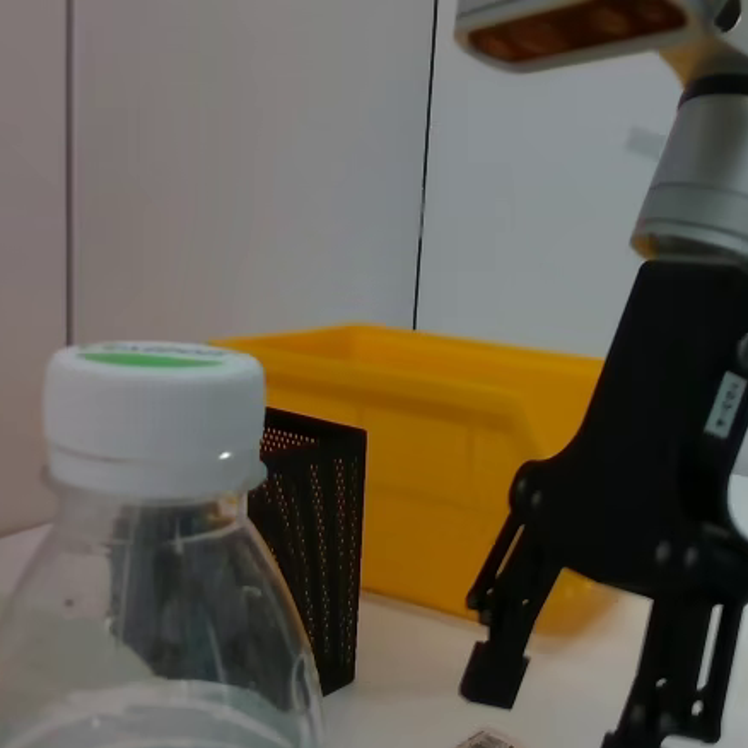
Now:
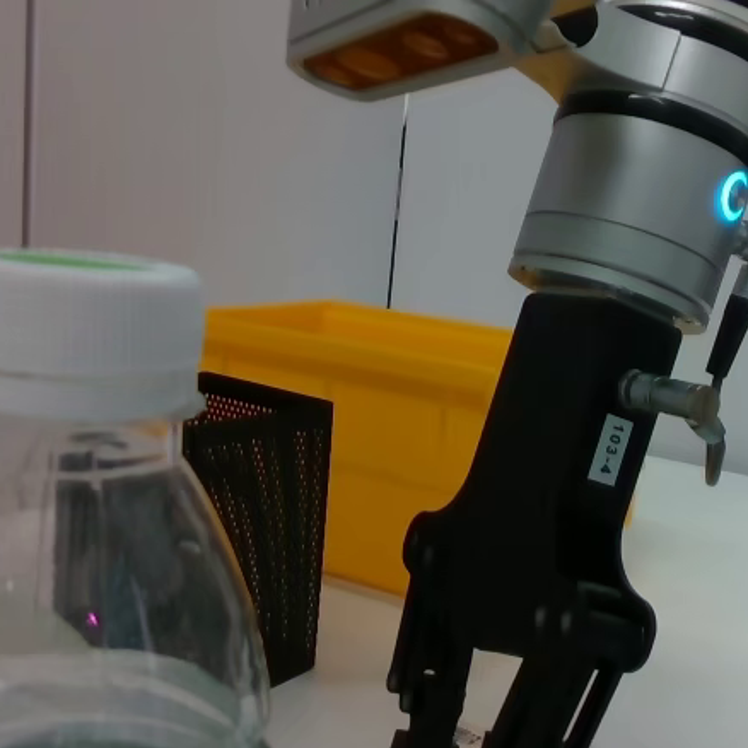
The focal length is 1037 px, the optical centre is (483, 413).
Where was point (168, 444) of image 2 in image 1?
[236, 510]
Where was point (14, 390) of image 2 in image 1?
[108, 471]
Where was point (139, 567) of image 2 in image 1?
[212, 615]
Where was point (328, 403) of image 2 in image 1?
[362, 432]
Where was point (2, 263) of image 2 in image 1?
[96, 365]
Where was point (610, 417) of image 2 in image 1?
moved
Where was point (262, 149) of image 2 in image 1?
[291, 178]
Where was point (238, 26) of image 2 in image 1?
[266, 62]
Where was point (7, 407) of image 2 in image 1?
[103, 485]
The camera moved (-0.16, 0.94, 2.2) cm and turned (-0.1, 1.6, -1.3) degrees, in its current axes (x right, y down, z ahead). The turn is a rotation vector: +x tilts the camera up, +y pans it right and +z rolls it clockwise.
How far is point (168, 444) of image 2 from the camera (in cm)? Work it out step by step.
In image 1: (236, 510)
Lens distortion: small
Corrected for the turn = (236, 510) rotated by (0.1, -1.6, 1.3) degrees = (203, 503)
Disparity in y = 503 − 444 = 59 px
Pixels from centre = 503 − 413 = 90 px
Depth = (focal length × move down − pixels from centre × move ahead) / disparity = (1037 × 0.94 − 90 × 2.2) / 59 = (974.78 − 198) / 59 = 776.78 / 59 = 13.2 cm
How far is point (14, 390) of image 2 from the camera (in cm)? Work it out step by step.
In image 1: (108, 471)
Lens distortion: small
Corrected for the turn = (108, 471) rotated by (0.1, -1.6, 1.3) degrees = (74, 461)
Disparity in y = 461 − 390 = 71 px
Pixels from centre = 461 − 413 = 48 px
Depth = (focal length × move down − pixels from centre × move ahead) / disparity = (1037 × 0.94 − 48 × 2.2) / 71 = (974.78 − 105.6) / 71 = 869.18 / 71 = 12.2 cm
